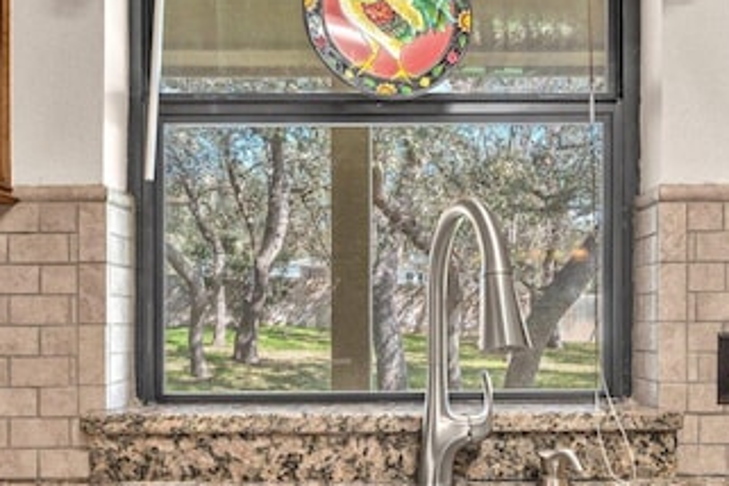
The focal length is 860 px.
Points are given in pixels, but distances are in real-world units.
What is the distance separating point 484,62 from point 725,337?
2.05 feet

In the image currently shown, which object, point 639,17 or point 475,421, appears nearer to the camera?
point 475,421

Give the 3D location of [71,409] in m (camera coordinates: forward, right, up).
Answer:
(1.34, -0.45, -0.26)

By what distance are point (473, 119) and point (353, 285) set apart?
1.18 ft

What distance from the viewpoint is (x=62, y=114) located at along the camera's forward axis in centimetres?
139

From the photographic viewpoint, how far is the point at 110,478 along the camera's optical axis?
1323 mm

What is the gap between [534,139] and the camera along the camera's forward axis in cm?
153

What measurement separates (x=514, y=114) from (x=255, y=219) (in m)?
0.49

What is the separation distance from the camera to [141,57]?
1.53 m

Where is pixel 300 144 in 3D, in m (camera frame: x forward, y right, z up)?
(1.55, -0.11, 0.17)

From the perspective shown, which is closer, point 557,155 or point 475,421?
point 475,421

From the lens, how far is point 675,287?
132 cm

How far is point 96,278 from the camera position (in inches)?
53.6

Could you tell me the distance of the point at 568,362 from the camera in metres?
1.49

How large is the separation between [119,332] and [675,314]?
2.93 feet

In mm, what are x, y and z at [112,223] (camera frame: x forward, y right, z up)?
(1394, -398, 28)

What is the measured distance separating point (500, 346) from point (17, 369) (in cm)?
77

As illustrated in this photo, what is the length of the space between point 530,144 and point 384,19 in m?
0.33

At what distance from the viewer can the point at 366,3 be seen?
1503 millimetres

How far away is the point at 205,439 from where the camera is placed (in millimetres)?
1313
